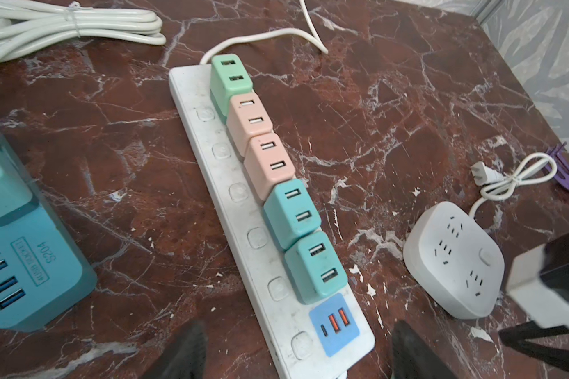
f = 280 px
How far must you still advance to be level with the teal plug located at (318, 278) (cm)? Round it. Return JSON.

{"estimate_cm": 8}

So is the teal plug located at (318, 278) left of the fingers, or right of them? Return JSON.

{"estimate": "right"}

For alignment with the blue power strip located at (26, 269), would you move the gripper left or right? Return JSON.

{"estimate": "left"}

